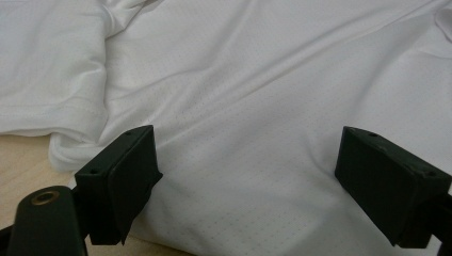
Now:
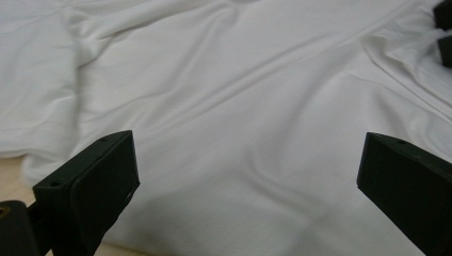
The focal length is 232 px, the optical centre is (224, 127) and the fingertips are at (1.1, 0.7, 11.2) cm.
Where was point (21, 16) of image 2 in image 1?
out of view
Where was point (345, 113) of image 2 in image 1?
[420, 97]
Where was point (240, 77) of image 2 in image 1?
[290, 53]
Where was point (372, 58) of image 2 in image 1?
[446, 34]
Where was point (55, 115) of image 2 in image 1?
[83, 90]
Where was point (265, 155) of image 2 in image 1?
[327, 144]
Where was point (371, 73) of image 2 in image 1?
[448, 51]
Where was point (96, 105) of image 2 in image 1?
[126, 81]
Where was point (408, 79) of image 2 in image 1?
out of view
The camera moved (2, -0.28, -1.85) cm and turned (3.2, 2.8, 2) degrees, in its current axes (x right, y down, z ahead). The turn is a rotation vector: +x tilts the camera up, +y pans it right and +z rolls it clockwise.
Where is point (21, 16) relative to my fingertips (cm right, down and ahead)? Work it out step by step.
In image 1: out of view, so can't triangulate
Estimated depth ≈ 19.3 cm
Right of the camera ≈ -17.1 cm
Down from the camera ≈ -9.3 cm
From the fingertips = (right, down, depth) - fingertips = (-17.1, -9.3, 19.3) - (1.1, 0.7, 11.2) = (-18.2, -10.0, 8.1) cm
Would closing now pinch that exact spot? no
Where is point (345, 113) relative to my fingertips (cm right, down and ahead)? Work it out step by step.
In image 1: (420, 97)
Lens distortion: small
With the camera's turn undone = (420, 97) rotated by (-3.2, -2.8, -2) degrees = (399, 105)
Parallax in x = 399 - 345 = 54 px
Pixels from centre = 399 - 224 = 175 px
Depth = (focal length · move right - pixels from centre · move ahead) / parallax = (232 · 2 - 175 · (-1.85)) / 54 = (464 - (-323.75)) / 54 = 787.75 / 54 = 14.6 cm
Right of the camera = (x - centre x) · depth / focal length = (345 - 224) · 14.6 / 232 = 7.6 cm
Down from the camera = (y - centre y) · depth / focal length = (113 - 127) · 14.6 / 232 = -0.9 cm
From the fingertips = (right, down, depth) - fingertips = (7.6, -0.9, 14.6) - (1.1, 0.7, 11.2) = (6.5, -1.6, 3.4) cm
Would closing now pinch that exact spot? no
